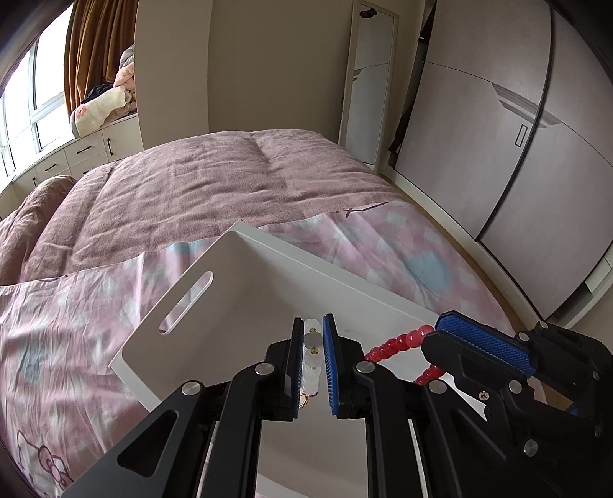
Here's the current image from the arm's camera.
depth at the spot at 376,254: 331 mm
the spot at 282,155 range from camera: 560 mm
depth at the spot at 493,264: 1147 mm
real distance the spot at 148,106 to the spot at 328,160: 1022 mm
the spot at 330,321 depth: 111 mm
